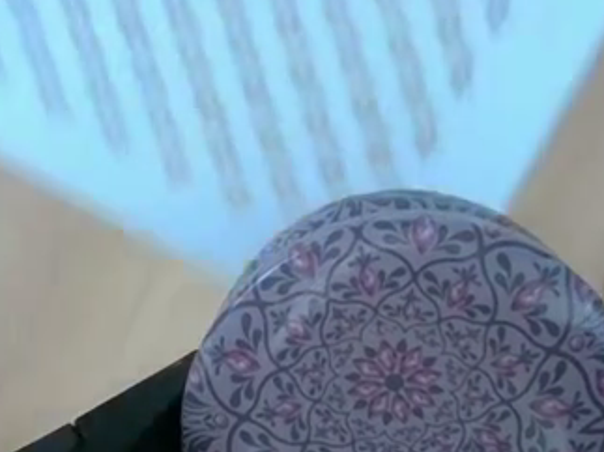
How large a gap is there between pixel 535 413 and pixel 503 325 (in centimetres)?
1.3

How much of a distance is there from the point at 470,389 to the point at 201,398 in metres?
0.04

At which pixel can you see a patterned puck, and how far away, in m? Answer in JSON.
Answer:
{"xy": [412, 395], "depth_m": 0.079}

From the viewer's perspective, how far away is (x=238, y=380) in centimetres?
8.0

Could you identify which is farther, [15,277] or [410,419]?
[15,277]

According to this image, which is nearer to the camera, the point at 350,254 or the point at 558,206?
the point at 350,254

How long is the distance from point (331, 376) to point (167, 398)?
0.02 meters

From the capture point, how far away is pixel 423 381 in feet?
0.26

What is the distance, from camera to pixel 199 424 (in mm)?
81

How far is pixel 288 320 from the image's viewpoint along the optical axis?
0.259 feet

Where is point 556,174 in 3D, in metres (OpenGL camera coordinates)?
(0.124, 0.025, -0.289)

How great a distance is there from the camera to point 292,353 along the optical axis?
7.9 centimetres

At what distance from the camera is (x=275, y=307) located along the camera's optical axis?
7.9cm

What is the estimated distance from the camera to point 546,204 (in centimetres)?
29.1

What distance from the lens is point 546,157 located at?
29.0 centimetres

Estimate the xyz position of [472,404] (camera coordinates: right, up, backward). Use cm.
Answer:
(2.3, -2.4, -7.9)

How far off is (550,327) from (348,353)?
0.088 feet
